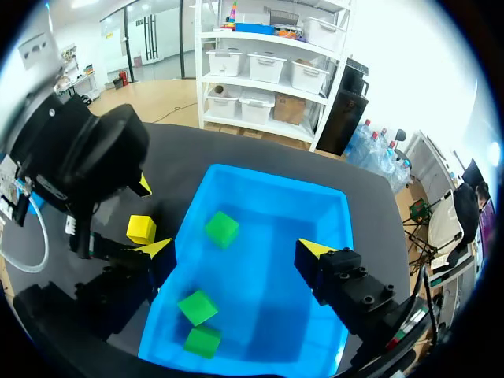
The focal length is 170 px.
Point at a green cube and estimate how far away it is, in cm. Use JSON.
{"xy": [221, 228], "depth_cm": 18.1}
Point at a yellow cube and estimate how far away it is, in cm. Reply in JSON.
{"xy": [140, 231], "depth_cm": 17.1}
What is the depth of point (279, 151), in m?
0.326
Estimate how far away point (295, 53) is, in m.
1.147
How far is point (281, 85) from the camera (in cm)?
109.5
